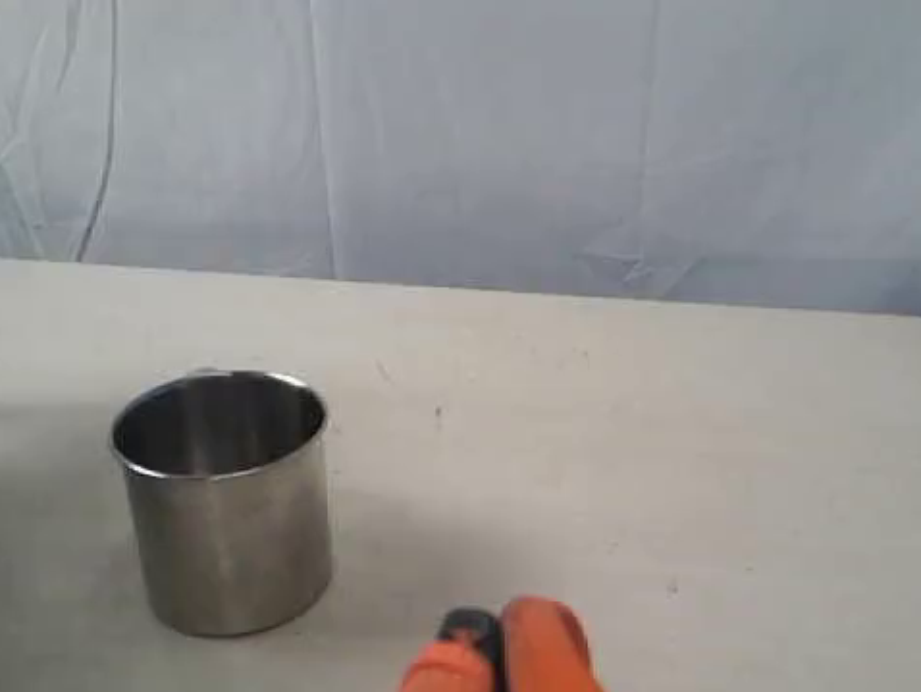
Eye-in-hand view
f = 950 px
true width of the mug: 0.077 meters
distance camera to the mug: 0.358 meters
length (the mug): 0.117 meters
